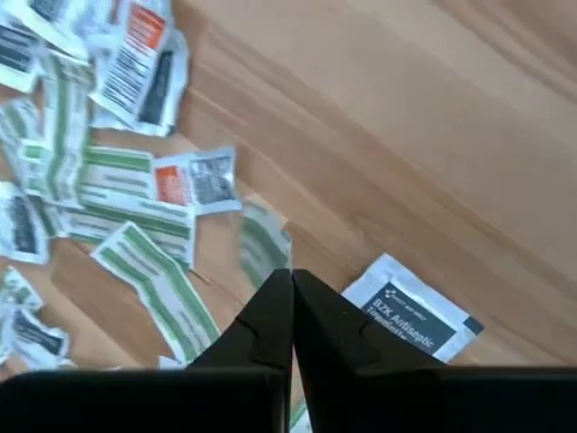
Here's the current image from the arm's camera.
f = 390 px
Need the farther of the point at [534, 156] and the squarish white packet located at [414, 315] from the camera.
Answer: squarish white packet located at [414, 315]
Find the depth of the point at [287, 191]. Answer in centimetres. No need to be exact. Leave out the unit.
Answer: 18
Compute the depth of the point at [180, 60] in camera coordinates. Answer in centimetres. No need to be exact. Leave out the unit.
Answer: 18
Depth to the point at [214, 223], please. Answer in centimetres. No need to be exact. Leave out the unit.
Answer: 19
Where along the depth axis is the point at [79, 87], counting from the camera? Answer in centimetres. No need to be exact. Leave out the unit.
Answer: 20
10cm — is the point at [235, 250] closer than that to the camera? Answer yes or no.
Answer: no
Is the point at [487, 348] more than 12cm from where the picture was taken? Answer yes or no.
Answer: yes
